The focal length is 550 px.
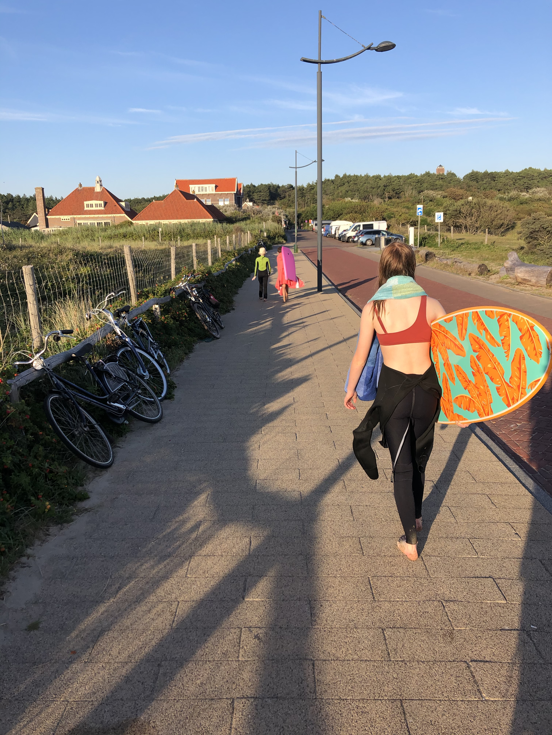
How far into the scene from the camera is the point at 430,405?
315 centimetres

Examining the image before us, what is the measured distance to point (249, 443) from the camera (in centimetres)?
528

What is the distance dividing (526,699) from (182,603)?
1.71m

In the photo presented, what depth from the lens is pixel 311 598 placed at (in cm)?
300

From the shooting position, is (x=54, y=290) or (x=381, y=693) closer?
(x=381, y=693)

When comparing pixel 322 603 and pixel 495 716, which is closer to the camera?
pixel 495 716

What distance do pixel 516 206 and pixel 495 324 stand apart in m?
60.5

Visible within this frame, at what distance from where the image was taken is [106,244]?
28406 millimetres

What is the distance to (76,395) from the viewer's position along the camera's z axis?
193 inches

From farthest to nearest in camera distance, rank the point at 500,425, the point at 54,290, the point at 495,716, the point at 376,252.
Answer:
the point at 376,252 > the point at 54,290 > the point at 500,425 > the point at 495,716

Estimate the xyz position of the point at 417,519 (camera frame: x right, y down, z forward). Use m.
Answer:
(0.92, 1.00, 3.61)

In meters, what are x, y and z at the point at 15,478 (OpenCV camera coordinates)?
(-1.76, 0.75, 3.71)

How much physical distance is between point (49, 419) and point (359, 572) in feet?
8.78

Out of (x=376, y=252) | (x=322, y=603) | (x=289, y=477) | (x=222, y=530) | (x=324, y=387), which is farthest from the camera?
(x=376, y=252)

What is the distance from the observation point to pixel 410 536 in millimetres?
3314

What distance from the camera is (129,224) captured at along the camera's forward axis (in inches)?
2406

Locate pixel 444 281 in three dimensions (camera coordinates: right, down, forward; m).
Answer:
(6.00, -3.09, 19.64)

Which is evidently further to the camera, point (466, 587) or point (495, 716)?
point (466, 587)

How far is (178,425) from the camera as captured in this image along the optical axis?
586 cm

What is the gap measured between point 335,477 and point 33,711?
2744 mm

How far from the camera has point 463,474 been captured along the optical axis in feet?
15.1

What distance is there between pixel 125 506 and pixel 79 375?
6.07 feet

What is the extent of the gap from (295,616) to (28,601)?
1493 mm
